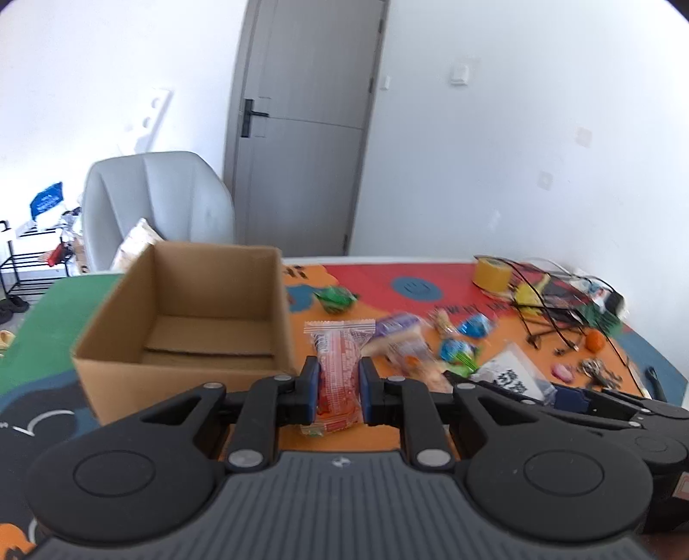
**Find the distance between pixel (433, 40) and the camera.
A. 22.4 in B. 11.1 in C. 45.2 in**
C. 45.2 in

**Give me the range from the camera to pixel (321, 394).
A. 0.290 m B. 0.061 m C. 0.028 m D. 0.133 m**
D. 0.133 m

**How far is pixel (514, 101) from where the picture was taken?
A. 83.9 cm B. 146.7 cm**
A. 83.9 cm

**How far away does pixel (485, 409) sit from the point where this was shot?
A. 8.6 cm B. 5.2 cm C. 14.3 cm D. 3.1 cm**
A. 8.6 cm

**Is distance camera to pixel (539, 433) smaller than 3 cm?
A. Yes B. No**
B. No

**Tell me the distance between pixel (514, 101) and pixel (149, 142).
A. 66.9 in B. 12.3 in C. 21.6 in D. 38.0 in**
A. 66.9 in

